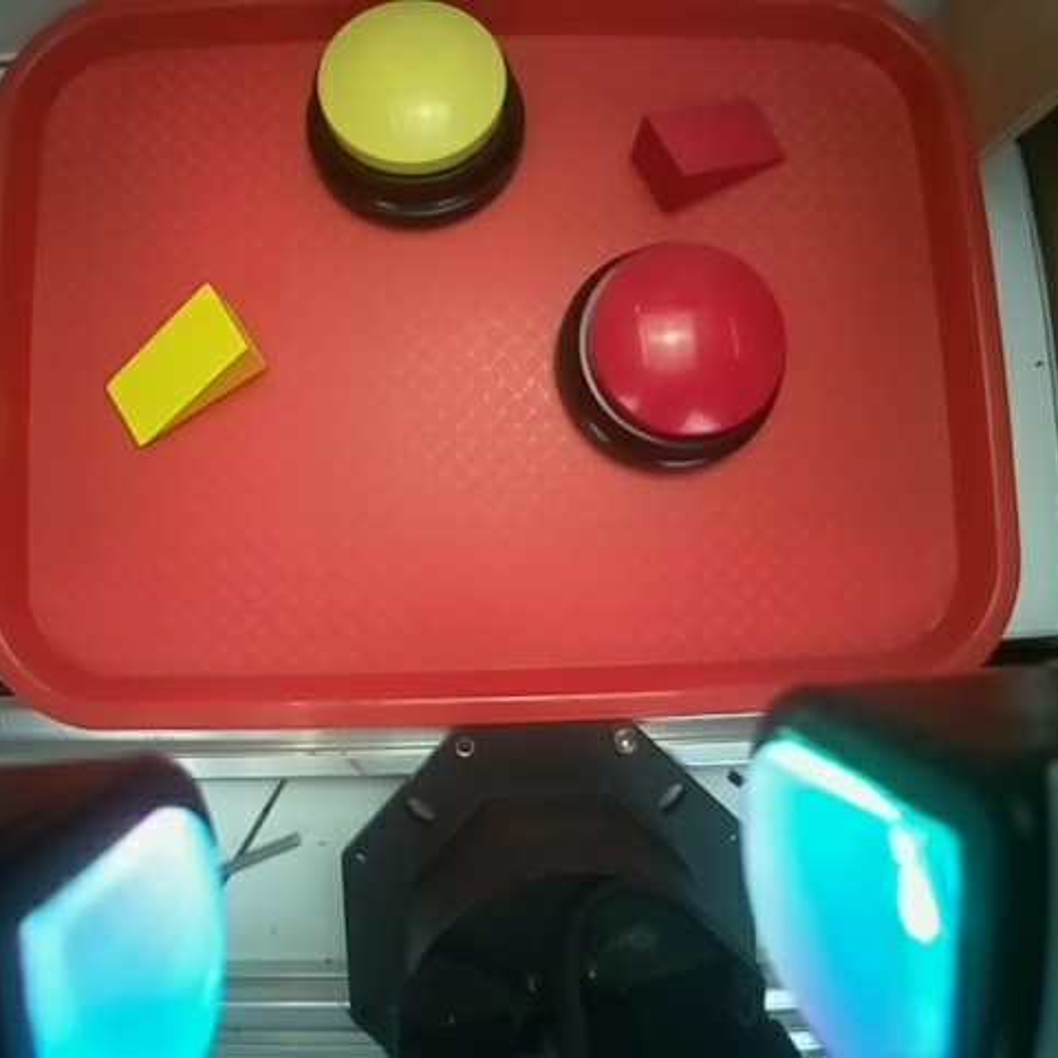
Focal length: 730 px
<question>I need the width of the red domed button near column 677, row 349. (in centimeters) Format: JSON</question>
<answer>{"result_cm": 7.4}</answer>
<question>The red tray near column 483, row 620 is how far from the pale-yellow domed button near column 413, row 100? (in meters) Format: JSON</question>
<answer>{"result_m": 0.196}</answer>
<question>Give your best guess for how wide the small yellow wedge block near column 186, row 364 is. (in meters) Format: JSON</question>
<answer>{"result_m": 0.033}</answer>
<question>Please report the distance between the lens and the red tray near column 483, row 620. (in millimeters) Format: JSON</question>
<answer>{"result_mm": 284}</answer>
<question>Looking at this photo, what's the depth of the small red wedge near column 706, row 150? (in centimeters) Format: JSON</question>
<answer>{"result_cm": 28.0}</answer>
